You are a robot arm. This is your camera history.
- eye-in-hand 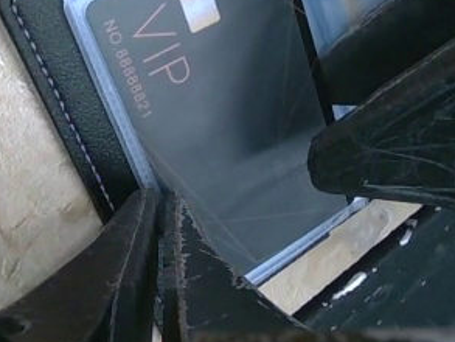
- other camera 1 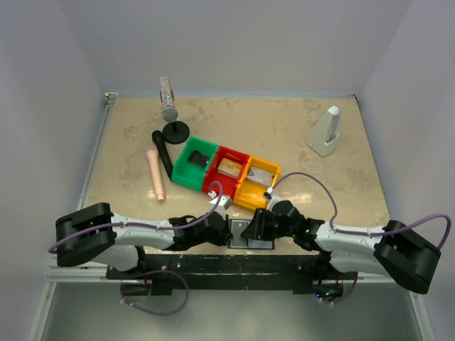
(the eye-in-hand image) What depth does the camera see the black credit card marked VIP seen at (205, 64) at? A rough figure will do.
~15 cm.
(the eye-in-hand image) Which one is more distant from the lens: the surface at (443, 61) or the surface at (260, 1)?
The surface at (260, 1).
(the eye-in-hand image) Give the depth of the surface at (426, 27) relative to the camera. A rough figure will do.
~15 cm.
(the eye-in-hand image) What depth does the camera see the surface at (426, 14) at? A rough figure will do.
~15 cm.
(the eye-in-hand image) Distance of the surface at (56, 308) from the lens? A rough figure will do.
~8 cm.
